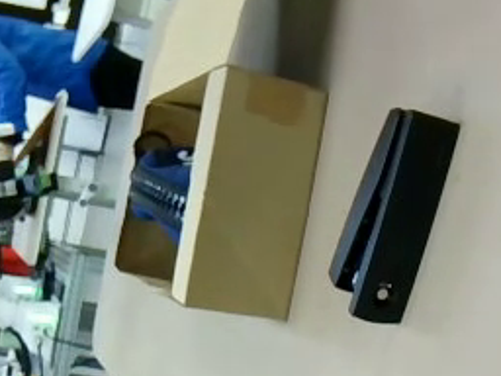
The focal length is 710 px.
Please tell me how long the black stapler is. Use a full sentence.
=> The real-world length of the black stapler comes to approximately 121 mm.
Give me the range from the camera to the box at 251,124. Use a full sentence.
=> Measured from the camera, the box at 251,124 is 521 mm away.
